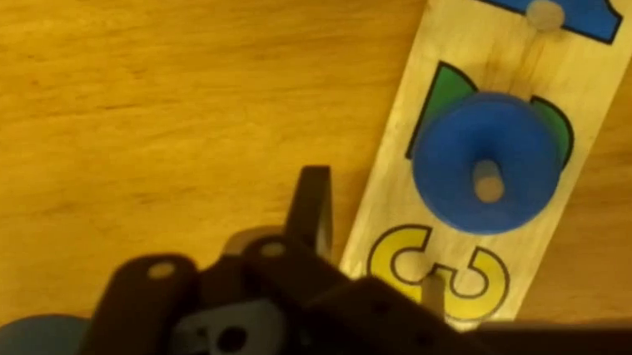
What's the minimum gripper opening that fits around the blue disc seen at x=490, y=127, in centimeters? about 3.9 cm
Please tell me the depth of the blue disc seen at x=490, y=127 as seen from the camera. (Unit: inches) about 6.4 in
